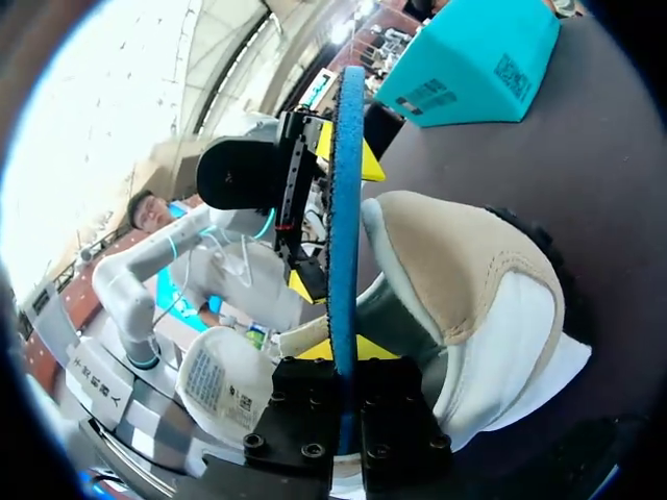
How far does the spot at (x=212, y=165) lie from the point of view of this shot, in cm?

Approximately 14.6 centimeters

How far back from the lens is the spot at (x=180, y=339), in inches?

Approximately 72.1 inches

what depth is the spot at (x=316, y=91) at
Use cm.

Approximately 528.3 centimeters

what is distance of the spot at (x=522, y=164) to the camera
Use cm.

Approximately 13.9 centimeters

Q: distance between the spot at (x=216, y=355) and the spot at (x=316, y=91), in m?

Approximately 7.340 meters

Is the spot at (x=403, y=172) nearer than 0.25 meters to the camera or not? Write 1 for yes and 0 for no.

0

